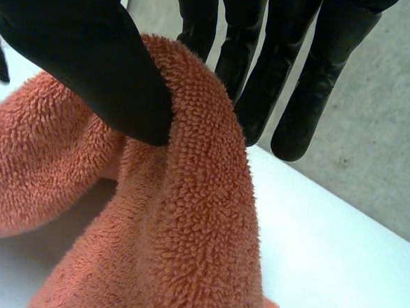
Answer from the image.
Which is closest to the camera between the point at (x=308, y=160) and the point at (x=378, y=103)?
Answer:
the point at (x=378, y=103)
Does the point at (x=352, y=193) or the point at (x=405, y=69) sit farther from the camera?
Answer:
the point at (x=352, y=193)
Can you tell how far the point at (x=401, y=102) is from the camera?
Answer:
52.3cm
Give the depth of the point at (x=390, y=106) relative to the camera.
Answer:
53.4cm
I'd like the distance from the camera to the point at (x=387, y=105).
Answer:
53.7cm
